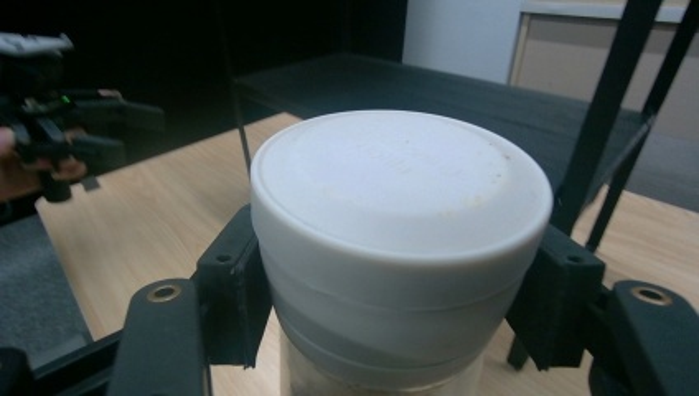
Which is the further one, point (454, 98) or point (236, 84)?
point (236, 84)

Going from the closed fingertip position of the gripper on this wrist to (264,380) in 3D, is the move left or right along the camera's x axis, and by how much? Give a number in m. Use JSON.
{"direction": "left", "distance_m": 0.076}

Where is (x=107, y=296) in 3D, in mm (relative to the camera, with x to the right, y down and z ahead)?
(-245, 100, 362)

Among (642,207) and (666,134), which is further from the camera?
(666,134)

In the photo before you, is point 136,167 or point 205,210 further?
point 136,167

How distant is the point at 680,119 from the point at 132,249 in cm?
150.2

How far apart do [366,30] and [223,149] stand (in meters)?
1.133

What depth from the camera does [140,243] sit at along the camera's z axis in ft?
1.410

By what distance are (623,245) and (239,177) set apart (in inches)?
19.89

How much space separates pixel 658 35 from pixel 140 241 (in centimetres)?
143.7

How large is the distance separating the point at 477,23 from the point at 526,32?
0.209m

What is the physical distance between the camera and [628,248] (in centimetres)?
39.0

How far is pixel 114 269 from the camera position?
39.4cm

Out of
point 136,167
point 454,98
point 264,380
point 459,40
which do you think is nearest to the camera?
point 264,380

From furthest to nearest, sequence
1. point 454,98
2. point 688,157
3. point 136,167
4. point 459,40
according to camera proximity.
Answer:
point 459,40 → point 688,157 → point 136,167 → point 454,98

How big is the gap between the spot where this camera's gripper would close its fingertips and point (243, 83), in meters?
0.366

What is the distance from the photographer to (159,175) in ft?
1.850

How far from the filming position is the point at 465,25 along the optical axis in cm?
148.9

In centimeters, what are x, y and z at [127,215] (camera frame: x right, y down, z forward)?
(-29.6, 2.4, 47.8)

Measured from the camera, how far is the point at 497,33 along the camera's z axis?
1.412m

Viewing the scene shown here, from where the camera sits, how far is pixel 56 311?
1103mm

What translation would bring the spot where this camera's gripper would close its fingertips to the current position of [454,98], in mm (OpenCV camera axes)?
(95, -105, 242)

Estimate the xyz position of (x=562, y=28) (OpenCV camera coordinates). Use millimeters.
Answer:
(741, -585, 1232)

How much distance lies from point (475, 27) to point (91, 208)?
4.882 feet

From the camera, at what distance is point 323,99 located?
1.179 feet

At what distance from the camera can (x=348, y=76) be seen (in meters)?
0.428

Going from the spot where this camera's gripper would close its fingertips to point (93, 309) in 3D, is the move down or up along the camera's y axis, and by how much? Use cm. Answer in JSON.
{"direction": "down", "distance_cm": 10.3}
